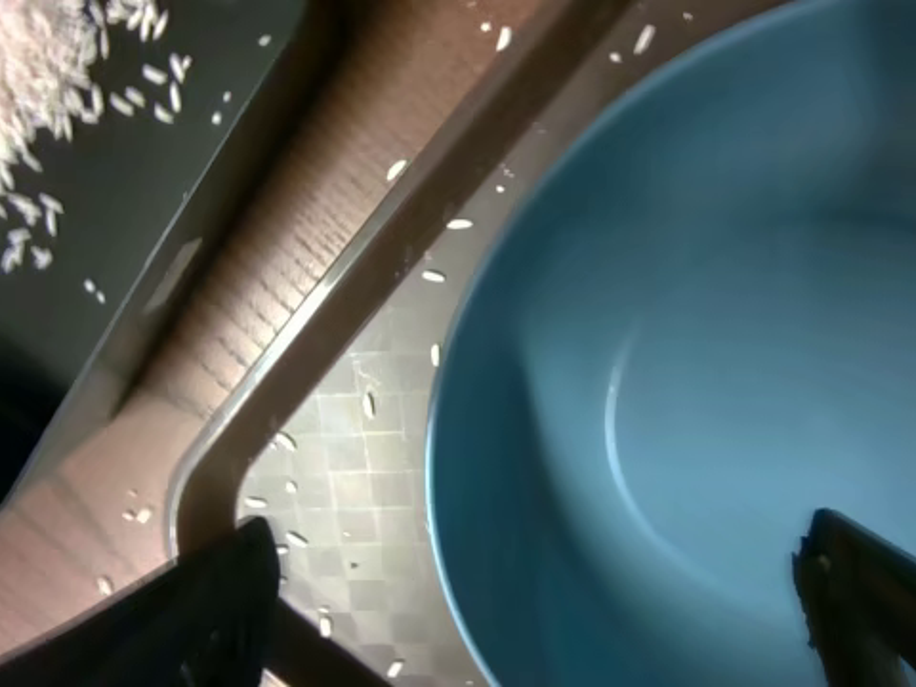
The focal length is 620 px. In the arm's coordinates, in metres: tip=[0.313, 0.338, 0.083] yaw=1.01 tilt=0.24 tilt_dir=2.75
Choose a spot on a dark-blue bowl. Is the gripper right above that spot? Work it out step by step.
Dark-blue bowl: pixel (804, 313)
Spot straight below the gripper: (541, 419)
Gap right in the image ≈ 0.071 m
Gap up in the image ≈ 0.028 m
Image right, in the arm's axes = (cos(yaw), sin(yaw)) = (cos(1.01), sin(1.01)) = (0.532, 0.847)
Image up, in the arm's axes = (-sin(yaw), cos(yaw)) = (-0.847, 0.532)
Move = gap right × image right + gap up × image up = 0.071 × (0.532, 0.847) + 0.028 × (-0.847, 0.532) = (0.014, 0.075) m
Goal = tip + move = (0.313, 0.338) + (0.014, 0.075) = (0.327, 0.413) m
Distance to move = √(0.014² + 0.075²) = 0.076 m
Lined up (within 0.02 m)? 0.076 ≥ 0.02, so no
